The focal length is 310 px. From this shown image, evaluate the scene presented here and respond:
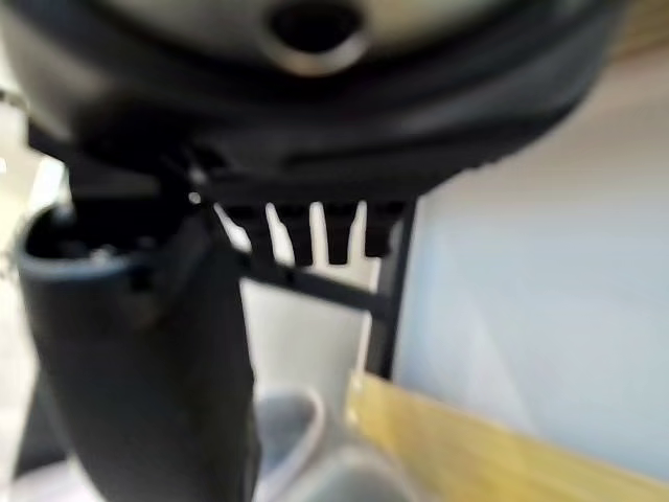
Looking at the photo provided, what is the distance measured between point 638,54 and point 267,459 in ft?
1.169

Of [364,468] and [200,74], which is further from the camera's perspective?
[364,468]

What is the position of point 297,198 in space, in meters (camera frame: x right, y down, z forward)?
(-0.008, -0.014, 0.070)

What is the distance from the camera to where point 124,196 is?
6.1 centimetres

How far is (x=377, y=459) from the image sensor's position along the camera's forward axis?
0.503 feet

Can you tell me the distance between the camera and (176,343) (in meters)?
0.063

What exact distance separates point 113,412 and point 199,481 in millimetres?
29

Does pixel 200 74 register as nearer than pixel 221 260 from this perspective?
Yes

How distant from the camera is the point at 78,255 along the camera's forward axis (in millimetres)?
63

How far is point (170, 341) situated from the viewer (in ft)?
0.202

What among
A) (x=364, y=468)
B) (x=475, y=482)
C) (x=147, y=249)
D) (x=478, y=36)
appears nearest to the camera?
(x=478, y=36)

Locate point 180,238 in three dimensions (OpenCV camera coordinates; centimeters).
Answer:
(-3.0, -0.5, 6.2)

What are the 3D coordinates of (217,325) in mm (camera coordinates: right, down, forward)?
(-27, 15, 74)

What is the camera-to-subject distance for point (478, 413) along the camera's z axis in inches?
8.91

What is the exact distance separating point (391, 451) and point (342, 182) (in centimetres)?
21.8

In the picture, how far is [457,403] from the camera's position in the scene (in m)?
0.239

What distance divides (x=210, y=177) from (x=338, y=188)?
1.00 inches

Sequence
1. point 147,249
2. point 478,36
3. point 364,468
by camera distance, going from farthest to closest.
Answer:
1. point 364,468
2. point 147,249
3. point 478,36

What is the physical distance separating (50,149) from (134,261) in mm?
27

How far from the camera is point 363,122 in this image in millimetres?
48

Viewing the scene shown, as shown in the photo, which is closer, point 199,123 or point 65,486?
point 199,123

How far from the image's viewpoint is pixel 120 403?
6.2 centimetres

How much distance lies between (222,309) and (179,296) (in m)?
0.015
